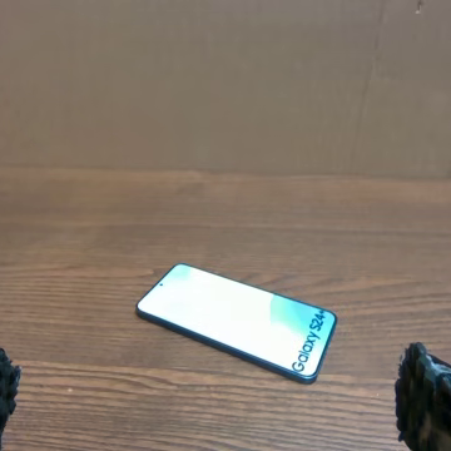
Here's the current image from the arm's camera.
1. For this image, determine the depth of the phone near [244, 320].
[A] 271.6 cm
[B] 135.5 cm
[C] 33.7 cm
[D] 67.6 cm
C
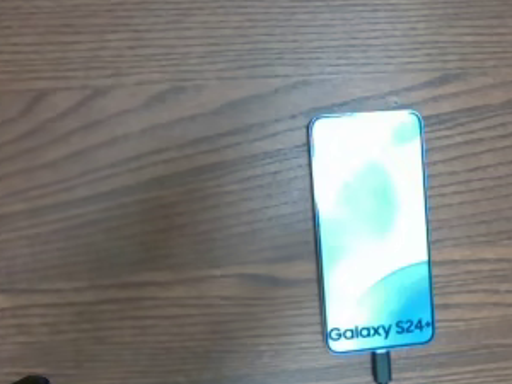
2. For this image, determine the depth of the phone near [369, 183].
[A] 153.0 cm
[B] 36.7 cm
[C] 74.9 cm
B
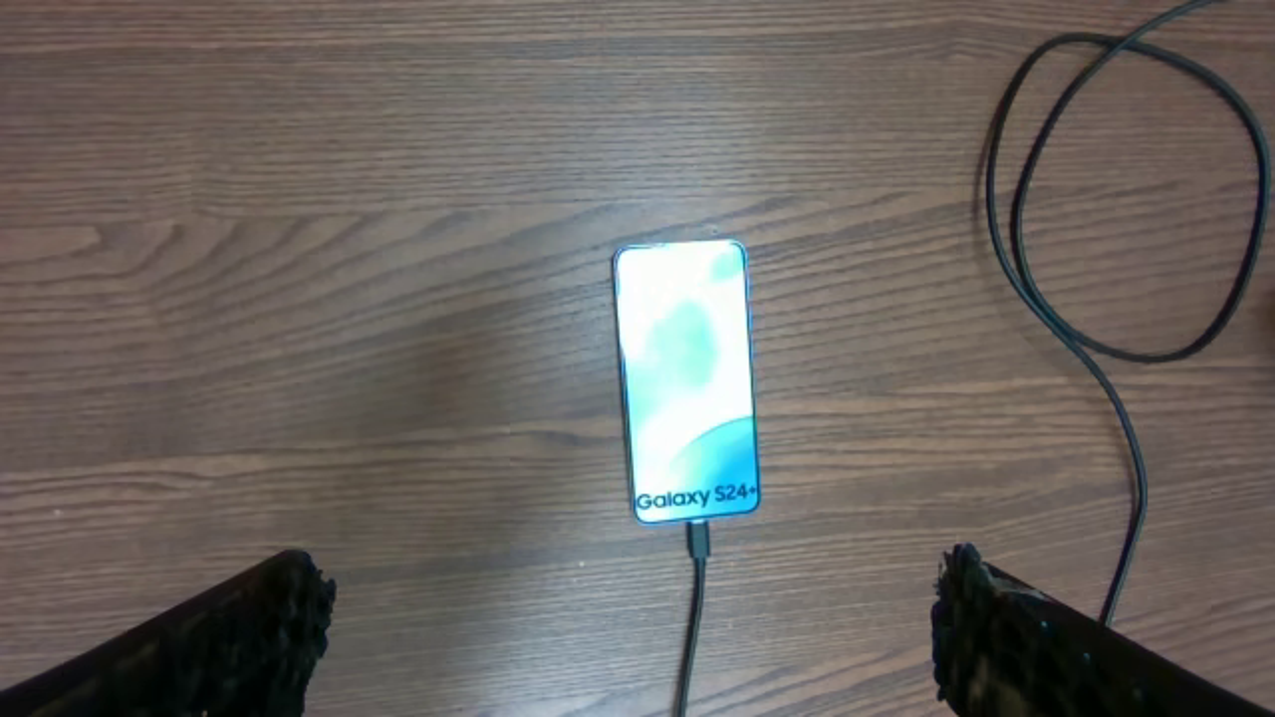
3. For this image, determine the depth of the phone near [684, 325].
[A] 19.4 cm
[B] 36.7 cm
B
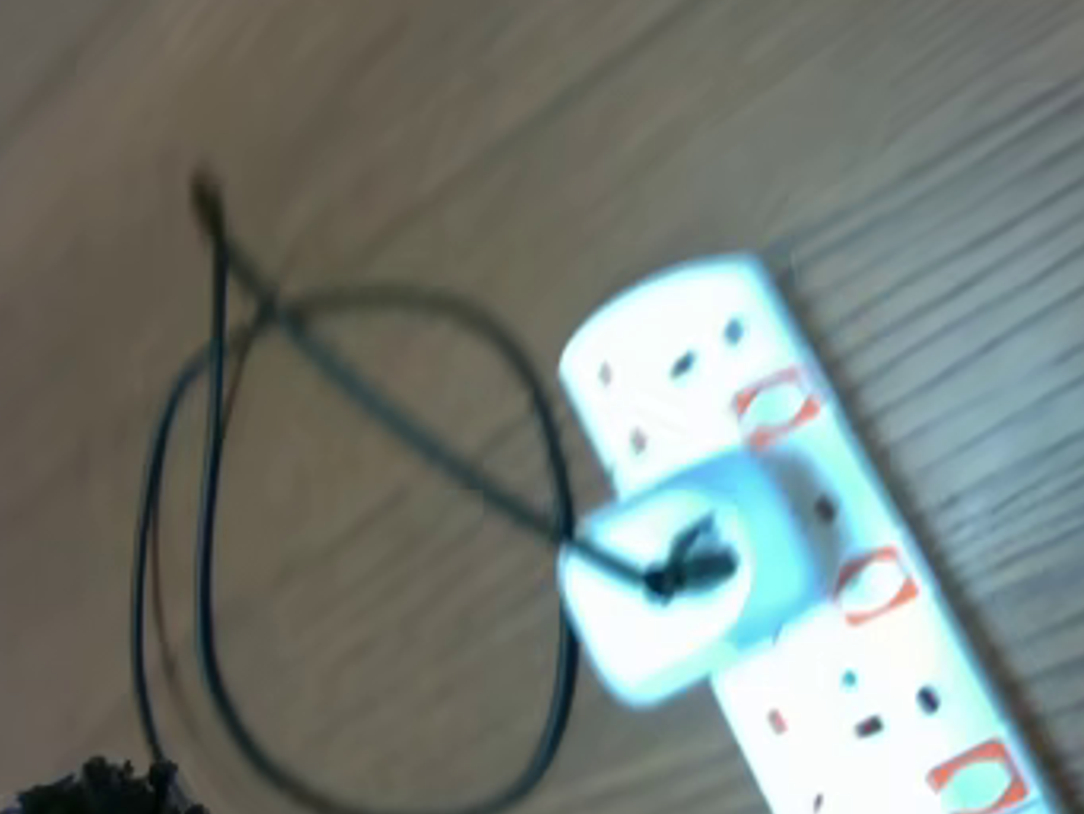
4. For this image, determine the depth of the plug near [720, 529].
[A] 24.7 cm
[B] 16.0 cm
A
